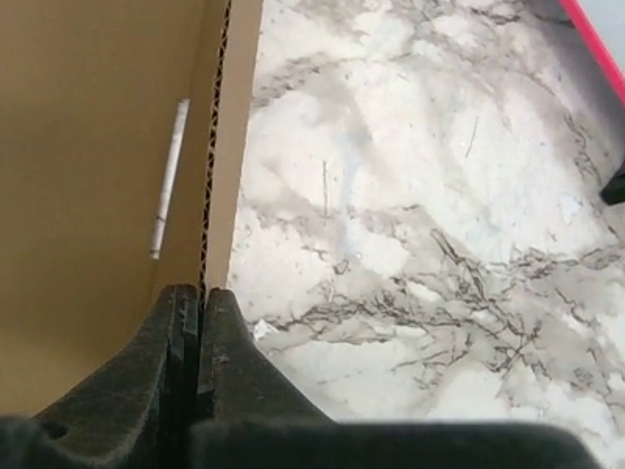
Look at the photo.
Compute the depth of point (83,89) in camera coordinates. Report lengths in centimeters. Leave out the unit. 23.0
Point (158,315): less than 7.3 cm from camera? Yes or no? No.
Next: point (363,243) or point (78,144), which is closer to the camera? point (78,144)
Work out how much farther point (435,35) lies from the camera than point (25,220) does. Report lengths in centimeters. Leave out the unit. 9.5
Please report the distance between the lens and point (535,192). Report lengths in centimeters. Leave out the unit. 34.4
